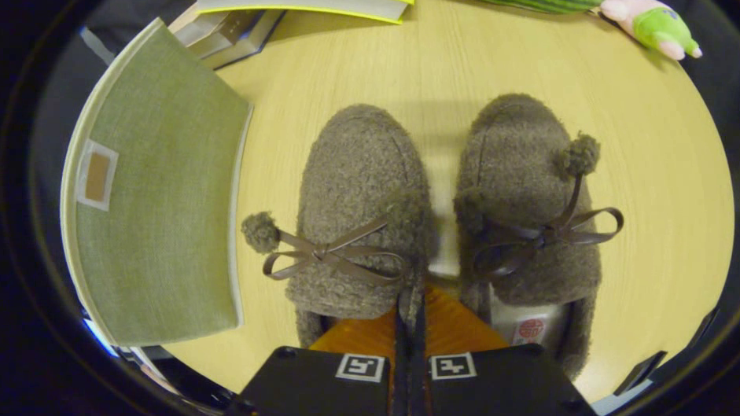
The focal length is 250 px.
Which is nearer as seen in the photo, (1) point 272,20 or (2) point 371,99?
(2) point 371,99

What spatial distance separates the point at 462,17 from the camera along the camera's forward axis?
0.207 m

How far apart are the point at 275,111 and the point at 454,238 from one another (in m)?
0.218

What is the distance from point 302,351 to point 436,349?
0.163ft

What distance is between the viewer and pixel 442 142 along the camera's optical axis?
18.3 centimetres

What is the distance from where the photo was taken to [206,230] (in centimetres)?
17.9

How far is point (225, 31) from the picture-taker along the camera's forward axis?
0.204 metres

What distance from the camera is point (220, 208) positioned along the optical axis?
198 mm

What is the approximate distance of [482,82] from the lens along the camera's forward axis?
7.26 inches

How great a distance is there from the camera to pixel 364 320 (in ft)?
0.362

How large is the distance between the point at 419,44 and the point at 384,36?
46 millimetres

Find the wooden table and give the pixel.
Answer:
[651, 156]

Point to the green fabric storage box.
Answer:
[156,188]

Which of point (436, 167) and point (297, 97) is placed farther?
point (297, 97)

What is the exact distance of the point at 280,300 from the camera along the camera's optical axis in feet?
0.637

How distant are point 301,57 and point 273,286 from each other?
283 mm

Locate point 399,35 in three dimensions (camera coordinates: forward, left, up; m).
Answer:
(0.218, -0.024, 0.218)

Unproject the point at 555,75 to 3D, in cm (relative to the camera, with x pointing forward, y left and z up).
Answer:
(16.8, -18.3, 15.1)

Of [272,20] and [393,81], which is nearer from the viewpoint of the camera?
[393,81]
